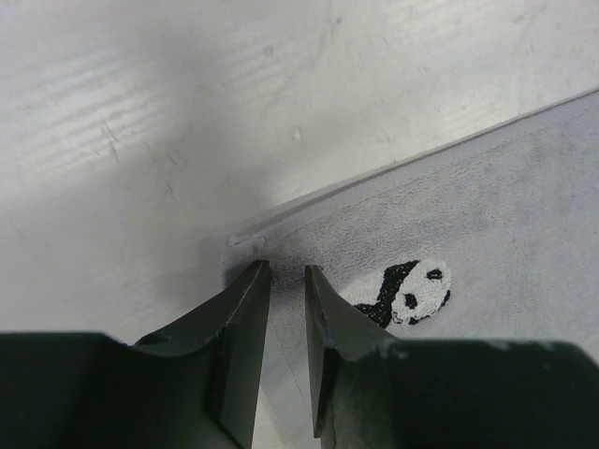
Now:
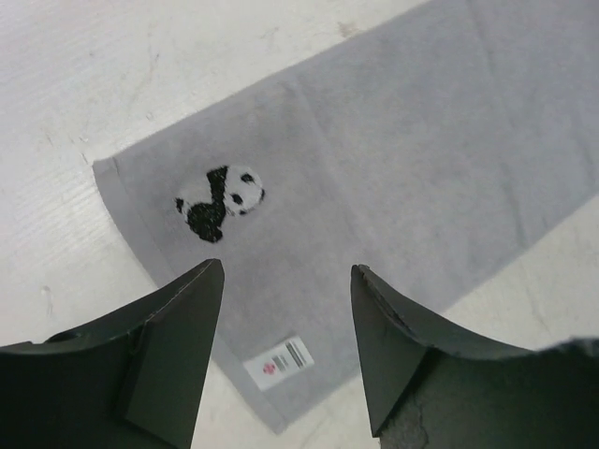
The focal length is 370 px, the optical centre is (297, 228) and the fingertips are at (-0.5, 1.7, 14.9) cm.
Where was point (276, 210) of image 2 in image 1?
[456, 319]
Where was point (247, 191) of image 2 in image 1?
[428, 291]
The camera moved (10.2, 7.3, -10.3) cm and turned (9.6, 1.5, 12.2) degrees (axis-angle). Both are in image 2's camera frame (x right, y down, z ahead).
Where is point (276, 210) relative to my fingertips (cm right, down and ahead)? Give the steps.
In image 1: (456, 319)
Lens distortion: small
Corrected for the turn = (456, 319) rotated by (-9.6, -1.5, -12.2) degrees = (475, 349)
Shift in x = 475 − 276 = 199 px
Pixels from centre = 475 − 297 = 178 px
Depth = (focal length × move right − pixels from centre × move ahead) ÷ shift = (370 × 10.2 − 178 × (-10.3)) ÷ 199 = (3774 − (-1833.4)) ÷ 199 = 5607.4 ÷ 199 = 28.2 cm
Right of the camera = (x − centre x) × depth ÷ focal length = (276 − 297) × 28.2 ÷ 370 = -1.6 cm
Down from the camera = (y − centre y) × depth ÷ focal length = (210 − 228) × 28.2 ÷ 370 = -1.4 cm
From the fingertips = (right, down, depth) − fingertips = (-1.6, -1.4, 28.2) − (-0.5, 1.7, 14.9) = (-1.1, -3.1, 13.3) cm
Between the fingers? no
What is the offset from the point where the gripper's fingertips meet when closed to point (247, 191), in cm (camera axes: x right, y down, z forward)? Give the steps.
In image 1: (428, 291)
Lens distortion: small
Corrected for the turn = (428, 291) rotated by (-9.6, -1.5, -12.2) degrees = (439, 326)
Shift in x = 439 − 247 = 192 px
Pixels from centre = 439 − 297 = 142 px
Depth = (focal length × move right − pixels from centre × move ahead) ÷ shift = (370 × 10.2 − 142 × (-10.3)) ÷ 192 = (3774 − (-1462.6)) ÷ 192 = 5236.6 ÷ 192 = 27.3 cm
Right of the camera = (x − centre x) × depth ÷ focal length = (247 − 297) × 27.3 ÷ 370 = -3.7 cm
Down from the camera = (y − centre y) × depth ÷ focal length = (191 − 228) × 27.3 ÷ 370 = -2.7 cm
From the fingertips = (right, down, depth) − fingertips = (-3.7, -2.7, 27.3) − (-0.5, 1.7, 14.9) = (-3.2, -4.4, 12.4) cm
Between the fingers? no
